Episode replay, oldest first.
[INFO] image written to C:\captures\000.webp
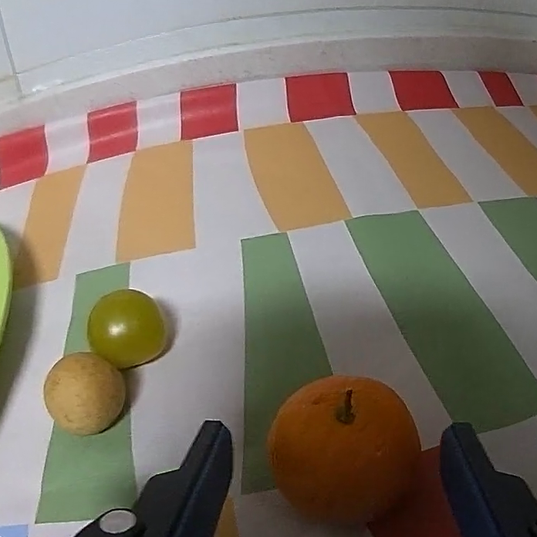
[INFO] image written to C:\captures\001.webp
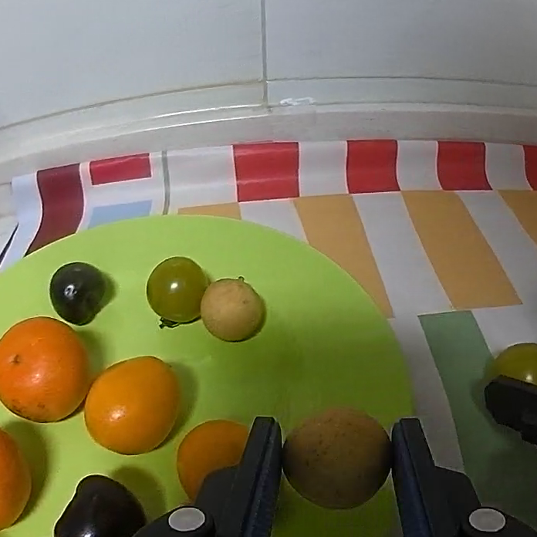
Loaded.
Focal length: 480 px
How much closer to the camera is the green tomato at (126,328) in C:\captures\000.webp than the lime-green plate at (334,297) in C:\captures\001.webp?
0.049 m

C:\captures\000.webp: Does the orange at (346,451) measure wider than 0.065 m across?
No

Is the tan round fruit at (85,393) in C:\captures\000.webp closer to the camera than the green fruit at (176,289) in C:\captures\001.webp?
Yes

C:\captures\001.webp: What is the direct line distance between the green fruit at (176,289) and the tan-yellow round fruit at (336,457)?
0.110 m

